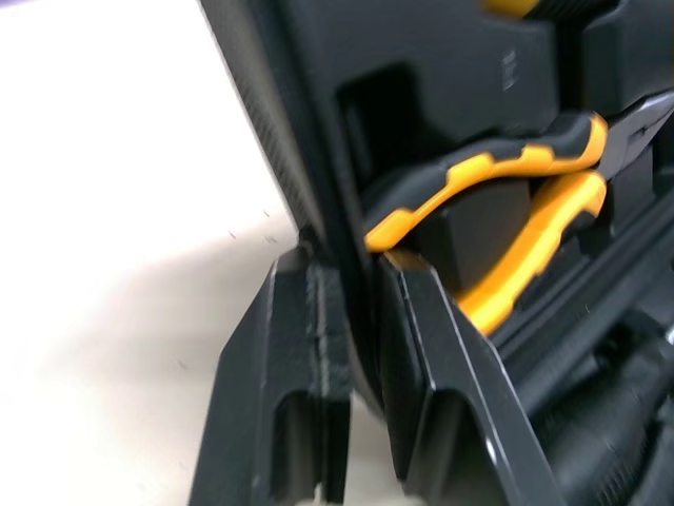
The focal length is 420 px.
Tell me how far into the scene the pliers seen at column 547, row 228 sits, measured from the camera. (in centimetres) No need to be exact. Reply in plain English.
The estimated depth of the pliers seen at column 547, row 228 from the camera is 11 cm.
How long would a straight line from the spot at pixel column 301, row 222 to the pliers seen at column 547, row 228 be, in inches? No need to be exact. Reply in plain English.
The distance from the spot at pixel column 301, row 222 to the pliers seen at column 547, row 228 is 3 in.
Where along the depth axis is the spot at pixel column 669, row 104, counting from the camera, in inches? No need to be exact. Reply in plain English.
The distance between the lens and the spot at pixel column 669, row 104 is 5 in.
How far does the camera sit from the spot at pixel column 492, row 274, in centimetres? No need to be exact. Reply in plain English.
From the viewpoint of this photo, the spot at pixel column 492, row 274 is 11 cm away.
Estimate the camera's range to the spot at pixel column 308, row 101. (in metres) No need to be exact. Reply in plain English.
Looking through the camera, the spot at pixel column 308, row 101 is about 0.07 m away.
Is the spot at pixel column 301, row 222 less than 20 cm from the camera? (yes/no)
Yes.
